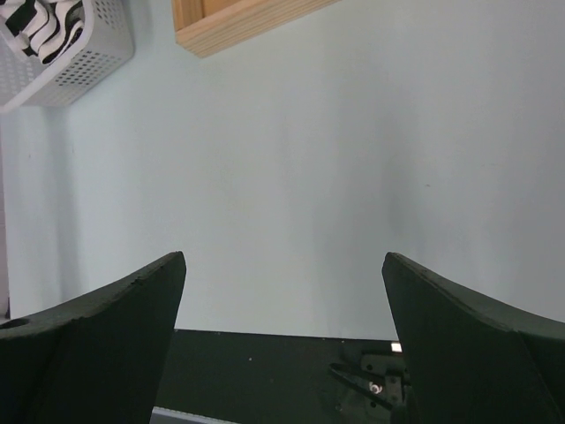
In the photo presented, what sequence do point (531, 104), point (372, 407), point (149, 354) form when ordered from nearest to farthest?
point (149, 354) → point (531, 104) → point (372, 407)

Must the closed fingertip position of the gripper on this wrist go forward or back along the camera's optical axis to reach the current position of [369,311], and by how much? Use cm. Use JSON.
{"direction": "forward", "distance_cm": 23.8}

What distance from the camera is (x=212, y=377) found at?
0.483 metres

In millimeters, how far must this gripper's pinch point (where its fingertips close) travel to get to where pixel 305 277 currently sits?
280

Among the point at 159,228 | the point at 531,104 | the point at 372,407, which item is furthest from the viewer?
the point at 159,228

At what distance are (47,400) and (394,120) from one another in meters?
0.376

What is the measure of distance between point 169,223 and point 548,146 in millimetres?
473

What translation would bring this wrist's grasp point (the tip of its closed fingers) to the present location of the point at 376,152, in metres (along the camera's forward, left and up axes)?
(0.233, -0.101, 0.086)

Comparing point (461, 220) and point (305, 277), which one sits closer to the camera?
point (461, 220)

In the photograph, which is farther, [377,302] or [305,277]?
[305,277]

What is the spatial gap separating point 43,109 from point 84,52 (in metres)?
0.276

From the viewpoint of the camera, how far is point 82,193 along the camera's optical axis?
0.612m

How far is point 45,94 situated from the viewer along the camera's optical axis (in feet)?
1.780

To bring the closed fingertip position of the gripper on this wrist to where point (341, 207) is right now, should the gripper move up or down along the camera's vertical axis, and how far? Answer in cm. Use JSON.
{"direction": "up", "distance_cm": 2.5}

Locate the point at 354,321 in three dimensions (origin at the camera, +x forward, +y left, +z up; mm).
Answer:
(396, -78, -122)

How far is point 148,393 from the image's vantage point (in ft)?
0.354

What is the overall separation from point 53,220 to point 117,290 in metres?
0.683

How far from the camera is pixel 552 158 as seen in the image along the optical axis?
0.313 m

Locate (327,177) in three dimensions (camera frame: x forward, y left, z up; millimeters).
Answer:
(409, -48, 44)

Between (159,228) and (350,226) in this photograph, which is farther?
(159,228)

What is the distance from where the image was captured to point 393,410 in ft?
0.864

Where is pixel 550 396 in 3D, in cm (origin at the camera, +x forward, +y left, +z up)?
(5.8, -4.5, -3.1)

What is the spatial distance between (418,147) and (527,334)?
33.2 cm

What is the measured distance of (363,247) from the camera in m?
0.390

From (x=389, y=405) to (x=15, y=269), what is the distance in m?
0.768

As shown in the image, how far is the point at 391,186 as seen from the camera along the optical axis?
0.376 meters

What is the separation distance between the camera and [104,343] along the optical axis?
0.082m
